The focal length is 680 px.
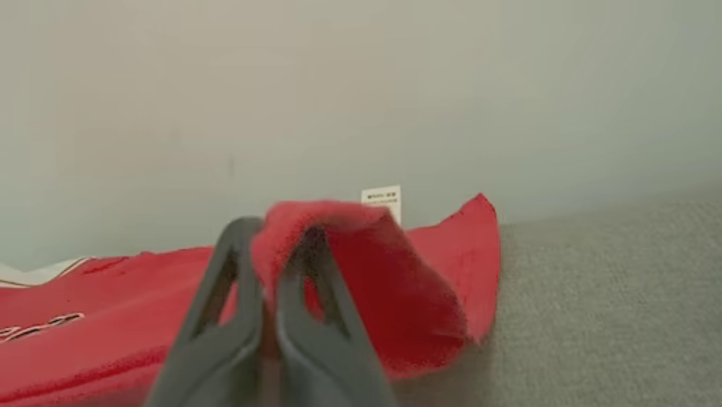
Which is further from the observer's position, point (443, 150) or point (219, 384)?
point (443, 150)

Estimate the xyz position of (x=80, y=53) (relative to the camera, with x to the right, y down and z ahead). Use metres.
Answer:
(-0.205, -0.110, 0.478)

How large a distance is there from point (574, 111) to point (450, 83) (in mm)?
86

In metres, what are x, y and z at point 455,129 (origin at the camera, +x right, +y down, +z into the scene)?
(0.064, -0.052, 0.487)

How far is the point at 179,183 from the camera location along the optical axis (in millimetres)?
520

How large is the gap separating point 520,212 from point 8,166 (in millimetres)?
401

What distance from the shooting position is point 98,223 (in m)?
0.541

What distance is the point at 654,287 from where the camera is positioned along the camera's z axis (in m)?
0.288

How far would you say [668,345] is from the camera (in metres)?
0.256

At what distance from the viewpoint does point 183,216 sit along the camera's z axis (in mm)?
532

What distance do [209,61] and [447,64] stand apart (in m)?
0.165

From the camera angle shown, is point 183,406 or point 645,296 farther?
point 645,296

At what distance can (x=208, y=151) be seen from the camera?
507mm

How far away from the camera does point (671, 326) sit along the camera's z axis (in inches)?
10.40

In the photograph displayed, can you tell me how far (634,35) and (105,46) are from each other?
1.171 feet

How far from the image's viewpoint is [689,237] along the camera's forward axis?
0.316m

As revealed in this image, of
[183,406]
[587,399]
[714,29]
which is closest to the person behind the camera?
[183,406]

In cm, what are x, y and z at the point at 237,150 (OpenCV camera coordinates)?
(-9.5, -4.0, 50.4)

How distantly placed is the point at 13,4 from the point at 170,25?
0.382ft

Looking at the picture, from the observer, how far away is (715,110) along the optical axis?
470mm

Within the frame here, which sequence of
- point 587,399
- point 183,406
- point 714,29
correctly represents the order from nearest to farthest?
1. point 183,406
2. point 587,399
3. point 714,29

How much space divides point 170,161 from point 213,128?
0.046 m

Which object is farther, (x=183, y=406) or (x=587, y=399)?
(x=587, y=399)
